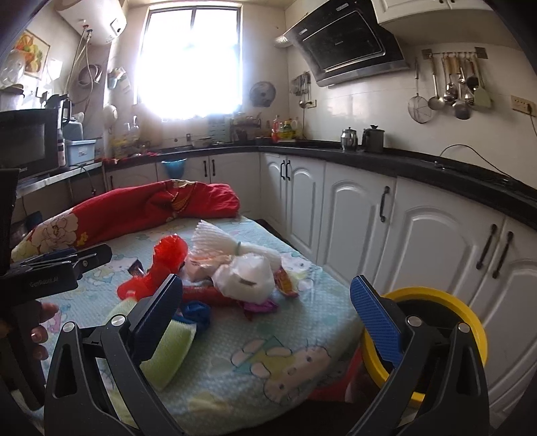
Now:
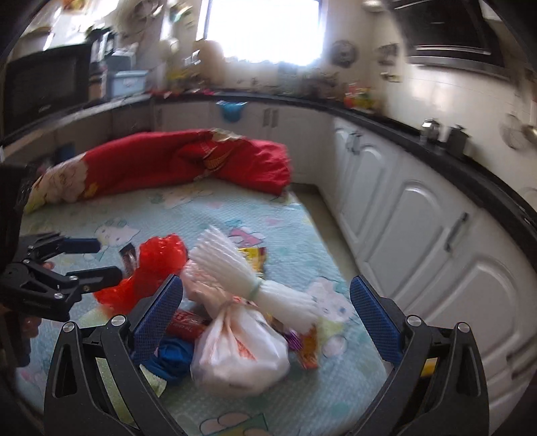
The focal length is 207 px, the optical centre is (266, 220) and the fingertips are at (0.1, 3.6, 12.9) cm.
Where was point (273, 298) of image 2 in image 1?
[250, 248]
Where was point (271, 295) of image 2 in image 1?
[248, 246]
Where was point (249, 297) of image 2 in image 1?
[236, 251]
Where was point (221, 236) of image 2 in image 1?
[208, 224]
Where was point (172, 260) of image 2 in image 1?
[180, 247]
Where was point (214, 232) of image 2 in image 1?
[204, 223]
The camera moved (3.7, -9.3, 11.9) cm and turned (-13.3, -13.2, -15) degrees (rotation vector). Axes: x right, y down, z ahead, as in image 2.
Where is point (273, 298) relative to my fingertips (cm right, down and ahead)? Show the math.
Match in image 1: (250, 248)
Lens distortion: small
With the camera's turn undone = (250, 248) rotated by (13.3, 13.2, 15) degrees = (297, 201)
Shift in y = 201 - 298 = -97 px
Pixels from centre = 201 - 220 = -19 px
Depth = (focal length * move down - pixels from centre * move ahead) / shift = (207 * (-9.3) - (-19) * 11.9) / (-97) = (-1925.1 - (-226.1)) / (-97) = -1699 / (-97) = 17.5 cm
Right of the camera: about 0.6 cm
Down from the camera: about 7.0 cm
Offset = (right, down, depth) - fingertips = (0.6, 7.0, 17.5) - (0.1, 3.6, 12.9) = (0.5, 3.4, 4.6) cm
Between the fingers? no
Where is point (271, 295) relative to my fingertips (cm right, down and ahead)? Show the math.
Match in image 1: (248, 246)
Lens distortion: small
With the camera's turn undone = (248, 246) rotated by (13.3, 13.2, 15) degrees = (296, 199)
Shift in y = 199 - 295 = -96 px
Pixels from centre = 199 - 220 = -21 px
Depth = (focal length * move down - pixels from centre * move ahead) / shift = (207 * (-9.3) - (-21) * 11.9) / (-96) = (-1925.1 - (-249.9)) / (-96) = -1675.2 / (-96) = 17.4 cm
Right of the camera: about 0.4 cm
Down from the camera: about 6.7 cm
Offset = (right, down, depth) - fingertips = (0.4, 6.7, 17.4) - (0.1, 3.6, 12.9) = (0.3, 3.1, 4.5) cm
Between the fingers? no
